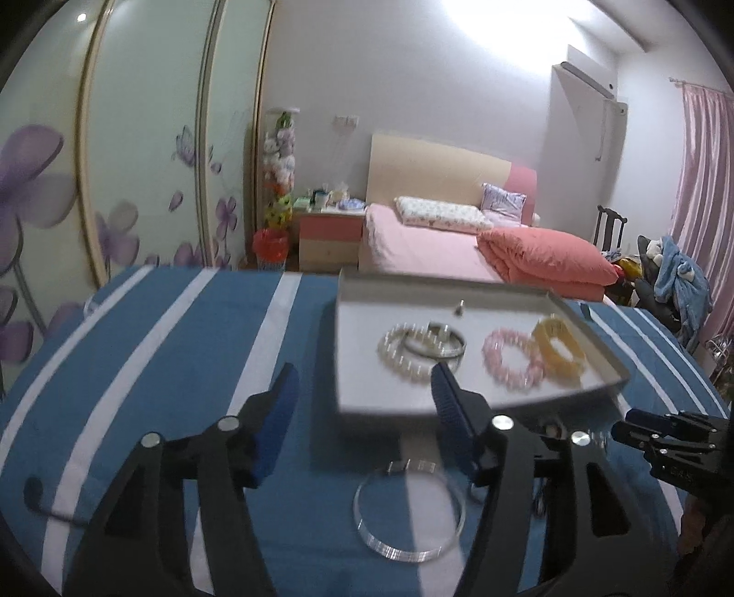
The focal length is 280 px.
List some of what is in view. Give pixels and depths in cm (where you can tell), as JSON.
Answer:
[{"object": "blue striped cloth", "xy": [193, 348], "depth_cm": 23.8}, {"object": "yellow bangle", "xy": [558, 350]}, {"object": "pearl bracelet", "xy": [400, 360]}, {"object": "clear thin bangle", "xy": [408, 514]}, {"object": "pink bead bracelet", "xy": [511, 362]}, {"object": "silver bangle", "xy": [437, 346]}]

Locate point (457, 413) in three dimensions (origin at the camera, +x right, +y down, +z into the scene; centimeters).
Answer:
(2.9, 3.6, 8.2)

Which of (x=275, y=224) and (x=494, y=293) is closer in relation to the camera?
(x=494, y=293)

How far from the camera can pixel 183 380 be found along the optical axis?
202 mm

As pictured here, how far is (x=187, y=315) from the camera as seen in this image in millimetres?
281

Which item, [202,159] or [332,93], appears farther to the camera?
[332,93]

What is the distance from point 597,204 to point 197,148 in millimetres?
3563

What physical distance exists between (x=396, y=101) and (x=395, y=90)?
96 millimetres

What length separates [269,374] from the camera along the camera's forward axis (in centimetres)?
22.8

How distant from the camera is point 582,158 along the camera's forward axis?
195.0 cm

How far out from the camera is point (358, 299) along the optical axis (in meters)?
0.35

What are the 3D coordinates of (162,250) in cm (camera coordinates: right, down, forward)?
(-85.9, -20.7, 94.8)

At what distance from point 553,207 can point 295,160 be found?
2397mm

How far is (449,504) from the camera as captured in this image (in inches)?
5.59

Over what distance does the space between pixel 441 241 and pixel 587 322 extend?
4.149ft

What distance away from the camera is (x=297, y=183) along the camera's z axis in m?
2.03

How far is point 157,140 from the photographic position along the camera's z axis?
74.1 centimetres

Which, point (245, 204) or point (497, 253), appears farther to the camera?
point (245, 204)
